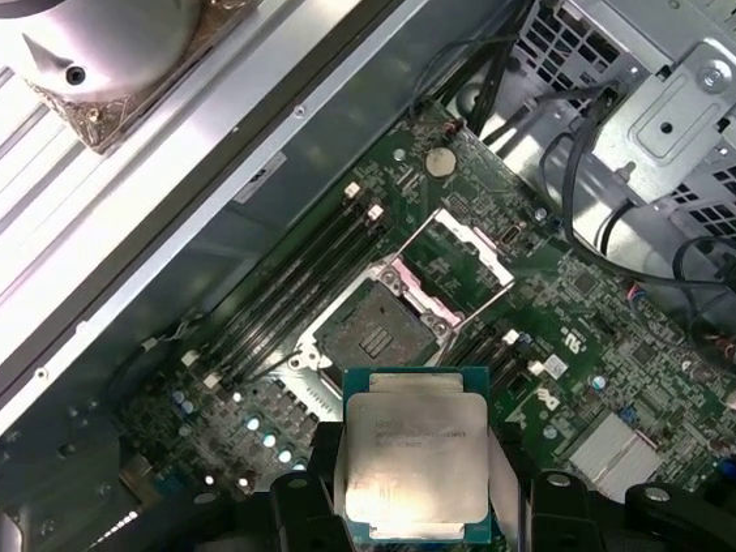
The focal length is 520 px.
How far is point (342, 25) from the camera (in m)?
0.198
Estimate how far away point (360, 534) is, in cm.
15.3
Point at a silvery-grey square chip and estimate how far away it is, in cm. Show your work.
Position in the image: (418, 448)
Endpoints: (416, 393), (416, 522)
Size in pixels = 522 - 393 = 129 px
Actual size ≈ 3.7 cm
Distance from the camera = focal length · actual size / size in pixels = 520 · 3.7 / 129 = 14.9 cm
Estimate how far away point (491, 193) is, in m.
0.342
